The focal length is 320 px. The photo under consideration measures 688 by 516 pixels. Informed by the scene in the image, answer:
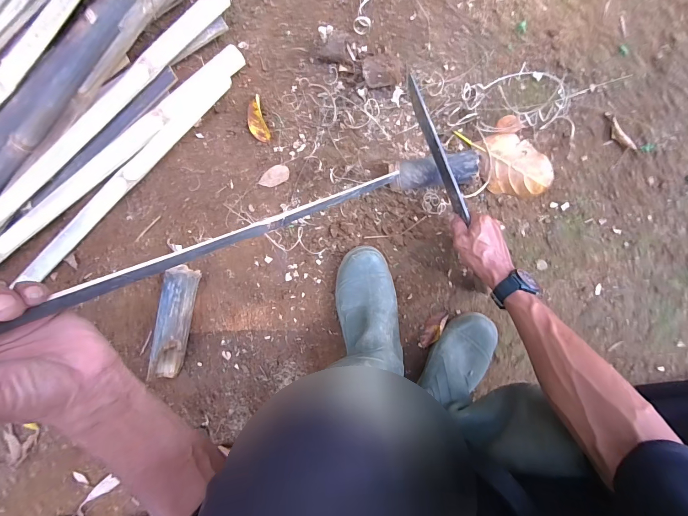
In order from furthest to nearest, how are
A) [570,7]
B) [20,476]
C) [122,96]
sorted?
[20,476]
[122,96]
[570,7]

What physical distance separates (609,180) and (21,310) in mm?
726

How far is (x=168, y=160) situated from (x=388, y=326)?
0.488 meters

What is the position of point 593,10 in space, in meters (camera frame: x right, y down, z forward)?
(0.376, -0.372, 0.485)

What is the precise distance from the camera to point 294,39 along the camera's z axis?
55.9cm

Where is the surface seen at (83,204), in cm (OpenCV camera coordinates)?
(-47.7, -9.8, 59.0)

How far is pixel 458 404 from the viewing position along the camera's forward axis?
476 mm

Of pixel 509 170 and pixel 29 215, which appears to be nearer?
pixel 509 170

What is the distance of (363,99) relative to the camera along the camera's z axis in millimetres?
548

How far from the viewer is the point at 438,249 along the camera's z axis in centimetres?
57.0

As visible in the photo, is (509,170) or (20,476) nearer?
(509,170)

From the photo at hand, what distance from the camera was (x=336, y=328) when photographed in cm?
60.6

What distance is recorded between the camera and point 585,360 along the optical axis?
338mm

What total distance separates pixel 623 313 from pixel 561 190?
0.240 m

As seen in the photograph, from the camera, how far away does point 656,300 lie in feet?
1.800

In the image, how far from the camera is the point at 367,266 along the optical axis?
21.24 inches

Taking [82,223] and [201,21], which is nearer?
[201,21]

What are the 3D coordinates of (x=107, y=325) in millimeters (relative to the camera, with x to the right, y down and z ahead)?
(-453, 128, 618)

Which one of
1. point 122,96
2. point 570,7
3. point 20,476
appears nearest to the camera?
point 570,7

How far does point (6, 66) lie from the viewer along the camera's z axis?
1.745 ft

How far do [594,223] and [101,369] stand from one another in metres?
0.686

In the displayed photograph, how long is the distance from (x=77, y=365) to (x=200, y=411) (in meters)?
0.469

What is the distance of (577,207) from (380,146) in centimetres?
34.6
